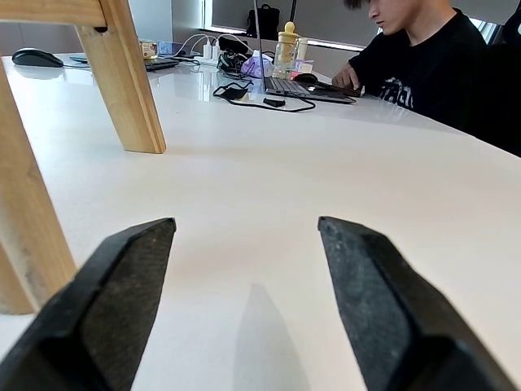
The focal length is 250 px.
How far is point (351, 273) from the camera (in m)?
0.074
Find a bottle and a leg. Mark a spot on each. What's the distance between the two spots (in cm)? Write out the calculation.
Bottle: at (285, 52), depth: about 88.1 cm
Leg: at (112, 52), depth: about 19.0 cm
Offset across the image: about 48.7 cm
Depth offset = 88.1 - 19.0 = 69.1 cm
Straight-line distance = sqrt(offset across the image^2 + depth offset^2) = sqrt(48.7^2 + 69.1^2) = 84.5 cm
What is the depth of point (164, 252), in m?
0.094
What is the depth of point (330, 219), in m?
0.098
